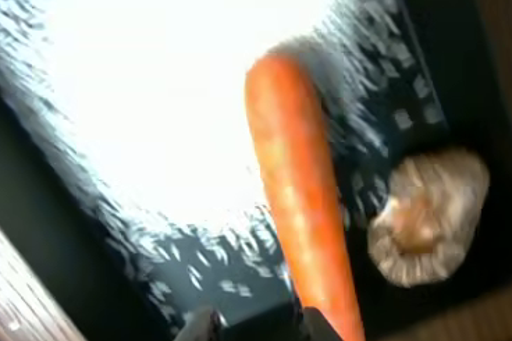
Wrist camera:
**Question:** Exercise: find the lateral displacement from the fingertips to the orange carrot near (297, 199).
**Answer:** right by 1.5 cm

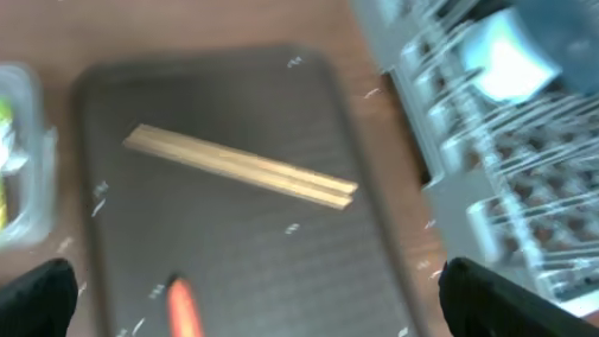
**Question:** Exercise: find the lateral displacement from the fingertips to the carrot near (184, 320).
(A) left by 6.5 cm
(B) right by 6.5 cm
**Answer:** (A)

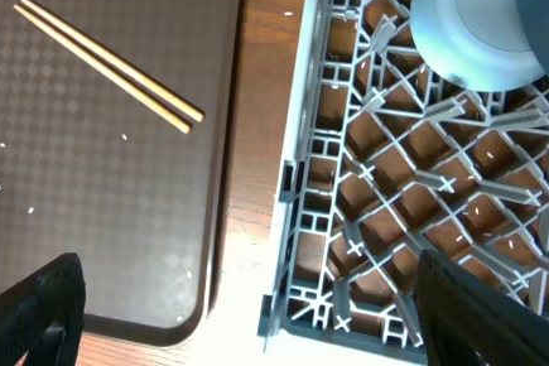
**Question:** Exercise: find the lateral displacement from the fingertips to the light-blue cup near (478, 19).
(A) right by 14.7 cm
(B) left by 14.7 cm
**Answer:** (A)

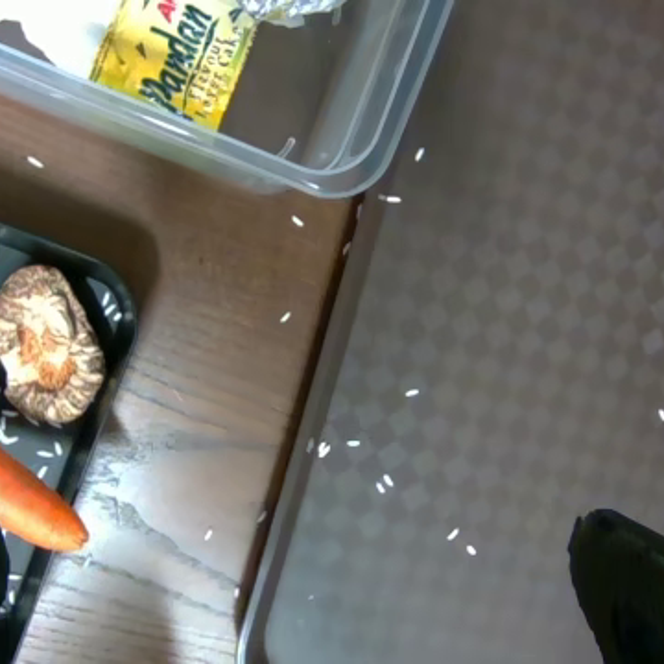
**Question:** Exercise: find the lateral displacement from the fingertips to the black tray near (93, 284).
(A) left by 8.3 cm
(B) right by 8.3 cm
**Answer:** (A)

